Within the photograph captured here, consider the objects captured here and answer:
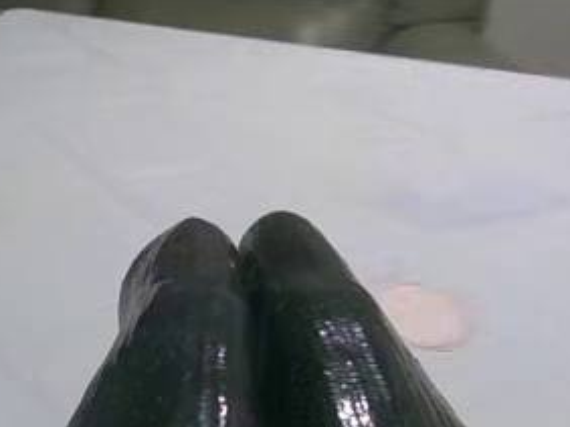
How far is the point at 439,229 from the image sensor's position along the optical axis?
1.405 ft

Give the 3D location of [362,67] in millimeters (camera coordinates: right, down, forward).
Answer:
(72, -139, 805)

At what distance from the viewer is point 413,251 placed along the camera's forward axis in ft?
1.323

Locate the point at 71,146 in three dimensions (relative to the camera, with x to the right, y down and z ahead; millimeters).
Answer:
(-126, -40, 476)

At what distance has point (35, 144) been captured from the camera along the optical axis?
0.474 metres

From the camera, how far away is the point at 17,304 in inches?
12.89

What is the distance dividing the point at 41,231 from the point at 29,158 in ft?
0.287

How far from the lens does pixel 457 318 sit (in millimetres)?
355

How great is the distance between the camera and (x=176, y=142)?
0.497 m

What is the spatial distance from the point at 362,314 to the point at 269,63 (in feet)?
2.404

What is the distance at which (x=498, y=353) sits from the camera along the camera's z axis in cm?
33.7

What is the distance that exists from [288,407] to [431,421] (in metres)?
0.011

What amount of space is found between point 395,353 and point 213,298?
0.054ft

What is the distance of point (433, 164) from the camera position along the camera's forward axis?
50.2cm

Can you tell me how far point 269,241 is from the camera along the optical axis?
0.301 feet

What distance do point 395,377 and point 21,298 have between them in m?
0.288

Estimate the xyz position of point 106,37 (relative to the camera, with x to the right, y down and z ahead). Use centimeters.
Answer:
(-17.8, -17.6, 80.5)

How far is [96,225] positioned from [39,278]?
0.174 feet
